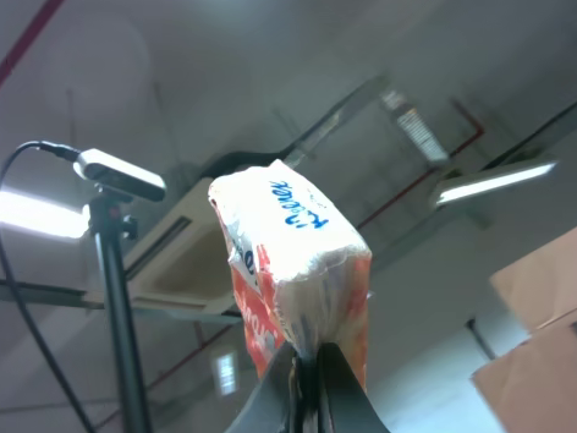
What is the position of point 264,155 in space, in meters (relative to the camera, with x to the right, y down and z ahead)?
(-0.159, -0.416, 2.743)

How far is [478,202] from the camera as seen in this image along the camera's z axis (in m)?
3.869

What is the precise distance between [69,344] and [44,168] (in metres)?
1.666

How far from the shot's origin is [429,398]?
367.8cm

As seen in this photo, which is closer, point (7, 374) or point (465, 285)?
point (7, 374)

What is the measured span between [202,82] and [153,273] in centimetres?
166.9

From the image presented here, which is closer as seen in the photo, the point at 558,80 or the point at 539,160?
the point at 558,80

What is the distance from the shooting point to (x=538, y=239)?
11.122 ft

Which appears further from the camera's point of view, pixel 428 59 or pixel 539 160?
pixel 539 160

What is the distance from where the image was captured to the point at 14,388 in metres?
3.137

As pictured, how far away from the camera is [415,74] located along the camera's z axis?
2.753 m

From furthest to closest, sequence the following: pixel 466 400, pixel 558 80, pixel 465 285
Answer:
pixel 465 285, pixel 466 400, pixel 558 80

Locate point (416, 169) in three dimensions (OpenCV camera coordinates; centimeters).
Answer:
(119.7, -44.0, 363.1)

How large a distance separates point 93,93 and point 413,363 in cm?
353.3

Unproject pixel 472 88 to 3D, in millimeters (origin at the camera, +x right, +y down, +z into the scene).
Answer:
(1469, -1021, 3053)

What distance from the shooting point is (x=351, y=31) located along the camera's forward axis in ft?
7.574

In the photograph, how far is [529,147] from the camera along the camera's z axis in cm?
357.0

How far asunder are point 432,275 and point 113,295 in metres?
4.023

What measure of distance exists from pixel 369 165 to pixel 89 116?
2.160 meters

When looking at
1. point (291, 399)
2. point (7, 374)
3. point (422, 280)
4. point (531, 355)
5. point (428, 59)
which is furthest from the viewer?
point (422, 280)

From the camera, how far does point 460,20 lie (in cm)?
252.9

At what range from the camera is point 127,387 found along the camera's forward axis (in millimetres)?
301

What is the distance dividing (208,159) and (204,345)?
305.5cm
